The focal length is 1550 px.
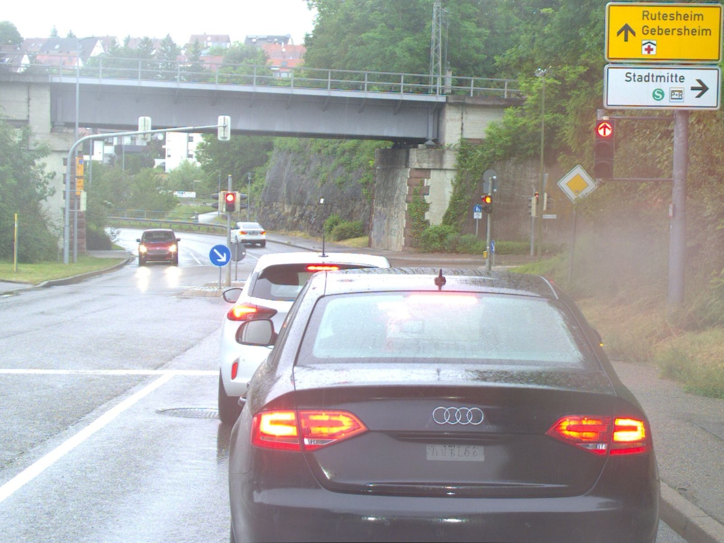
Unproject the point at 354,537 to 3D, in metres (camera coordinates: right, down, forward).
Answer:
(-0.03, 0.98, 5.72)

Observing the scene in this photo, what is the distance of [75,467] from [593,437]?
5.39m

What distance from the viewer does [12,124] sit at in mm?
66982

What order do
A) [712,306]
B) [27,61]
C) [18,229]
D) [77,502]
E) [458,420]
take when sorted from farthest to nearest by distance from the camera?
[27,61], [18,229], [712,306], [77,502], [458,420]

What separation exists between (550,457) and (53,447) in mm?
6291

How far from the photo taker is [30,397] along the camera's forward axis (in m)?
15.1

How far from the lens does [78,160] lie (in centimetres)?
7705

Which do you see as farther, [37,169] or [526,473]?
[37,169]

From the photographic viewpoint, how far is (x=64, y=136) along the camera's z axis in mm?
76654

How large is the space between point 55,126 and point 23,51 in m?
3.92

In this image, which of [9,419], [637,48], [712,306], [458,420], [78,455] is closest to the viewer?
[458,420]

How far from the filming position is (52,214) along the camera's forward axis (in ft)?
235

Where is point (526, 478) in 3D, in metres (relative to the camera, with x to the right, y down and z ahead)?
(0.60, 0.75, 5.67)

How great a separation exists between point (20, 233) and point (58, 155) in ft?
43.4

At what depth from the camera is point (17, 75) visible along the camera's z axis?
7541cm

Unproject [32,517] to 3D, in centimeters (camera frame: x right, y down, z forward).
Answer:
(-179, 133, 845)

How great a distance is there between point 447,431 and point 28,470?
5.14 metres

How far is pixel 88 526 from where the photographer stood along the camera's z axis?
27.2 ft

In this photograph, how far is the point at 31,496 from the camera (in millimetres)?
9261

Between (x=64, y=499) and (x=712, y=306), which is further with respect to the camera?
(x=712, y=306)

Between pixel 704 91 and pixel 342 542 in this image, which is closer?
pixel 342 542

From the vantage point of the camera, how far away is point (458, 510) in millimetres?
5658

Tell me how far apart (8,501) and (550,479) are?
14.3ft
